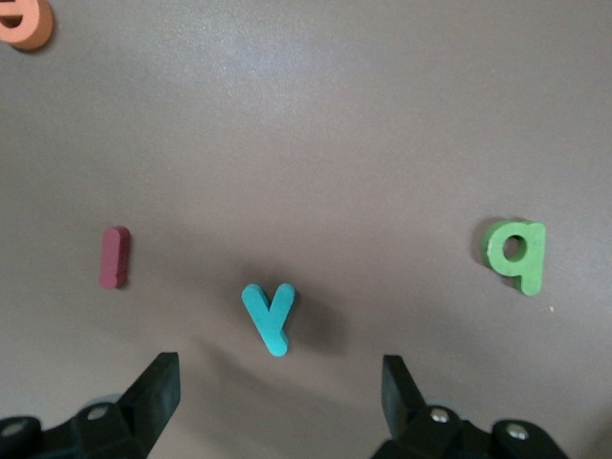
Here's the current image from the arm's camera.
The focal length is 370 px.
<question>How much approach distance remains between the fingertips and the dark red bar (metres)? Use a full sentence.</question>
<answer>Only counting the approach direction, the dark red bar is forward of the fingertip plane by 0.008 m.</answer>
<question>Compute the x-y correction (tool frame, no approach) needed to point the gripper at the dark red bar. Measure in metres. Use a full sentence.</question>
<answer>The gripper is lined up with the dark red bar once it moves 0.076 m to the left and 0.048 m up.</answer>
